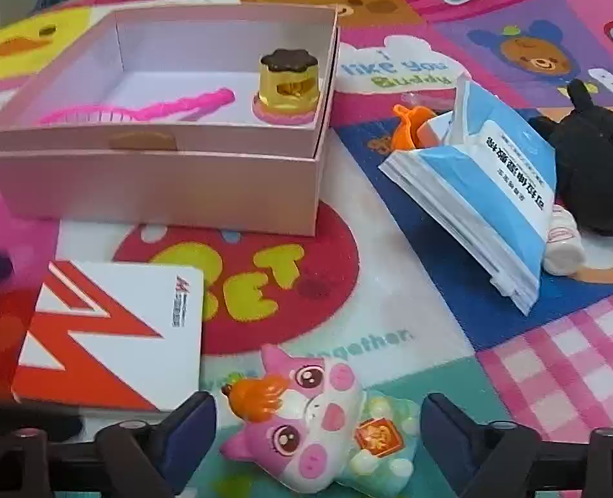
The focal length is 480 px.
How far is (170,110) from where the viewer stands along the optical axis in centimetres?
32.2

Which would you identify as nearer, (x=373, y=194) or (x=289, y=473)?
(x=289, y=473)

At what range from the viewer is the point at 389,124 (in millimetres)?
345

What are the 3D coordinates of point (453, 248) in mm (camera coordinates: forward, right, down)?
(257, 81, -1)

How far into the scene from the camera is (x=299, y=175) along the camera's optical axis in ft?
0.761

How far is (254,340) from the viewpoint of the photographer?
0.213 meters

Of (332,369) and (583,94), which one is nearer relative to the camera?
(332,369)

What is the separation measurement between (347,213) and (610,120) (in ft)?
0.583

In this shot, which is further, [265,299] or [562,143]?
[562,143]

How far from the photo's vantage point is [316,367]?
6.23 inches

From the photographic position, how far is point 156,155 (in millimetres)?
231

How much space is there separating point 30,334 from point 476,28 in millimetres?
544

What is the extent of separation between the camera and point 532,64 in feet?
1.496

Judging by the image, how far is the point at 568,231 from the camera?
231mm

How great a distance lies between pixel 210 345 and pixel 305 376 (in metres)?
0.069

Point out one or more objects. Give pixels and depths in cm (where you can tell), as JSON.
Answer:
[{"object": "pink cat toy", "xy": [320, 433], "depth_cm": 14.5}, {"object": "orange toy", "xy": [413, 124], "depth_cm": 28.0}, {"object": "black plush", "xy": [606, 175], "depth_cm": 23.8}, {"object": "blue wipes pack", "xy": [477, 195], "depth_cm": 21.8}, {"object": "small white bottle", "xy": [564, 240], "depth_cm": 22.8}, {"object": "pink comb", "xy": [148, 112]}]

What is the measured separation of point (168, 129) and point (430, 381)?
169 millimetres

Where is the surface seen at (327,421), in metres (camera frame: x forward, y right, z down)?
(0.147, 0.007, 0.055)
